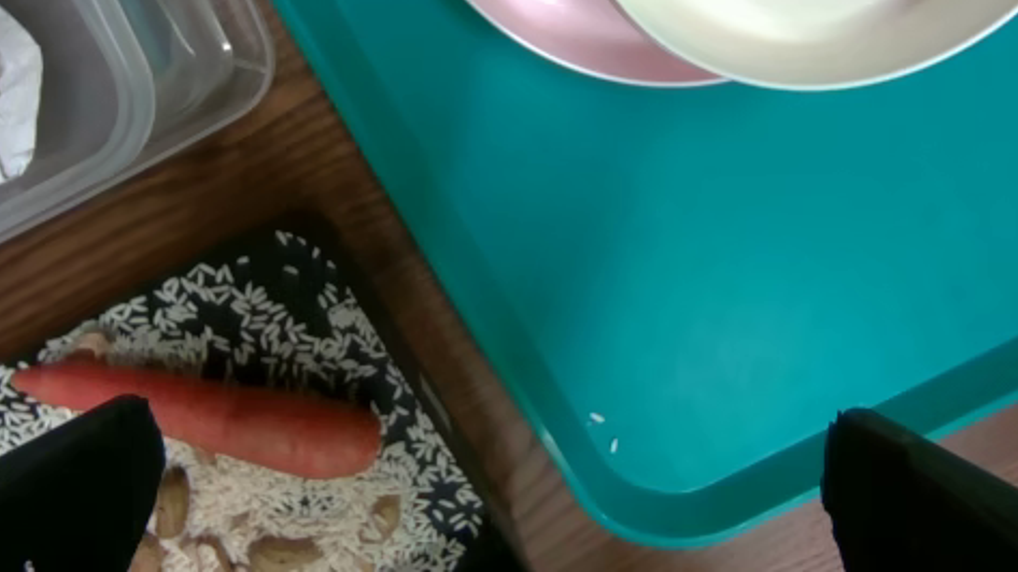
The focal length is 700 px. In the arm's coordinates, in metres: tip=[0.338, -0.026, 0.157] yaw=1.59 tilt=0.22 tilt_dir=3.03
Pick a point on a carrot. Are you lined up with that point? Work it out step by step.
Carrot: at (313, 439)
Going straight down, the gripper lands at: (480, 174)
Error right in the picture ≈ -0.059 m
Error up in the picture ≈ -0.090 m
Picture right, in the arm's axes = (cos(yaw), sin(yaw)) = (cos(1.59), sin(1.59)) = (-0.019, 1.000)
Picture up, in the arm's axes = (-sin(yaw), cos(yaw)) = (-1.000, -0.019)
Move = error right * picture right + error up * picture up = -0.059 * (-0.019, 1.000) + (-0.090) * (-1.000, -0.019) = (0.091, -0.057) m
Goal = tip + move = (0.338, -0.026) + (0.091, -0.057) = (0.429, -0.083) m
Distance to move = sqrt(0.091^2 + (-0.057)^2) = 0.107 m
Lined up (within 0.02 m)? 0.107 >= 0.02, so no
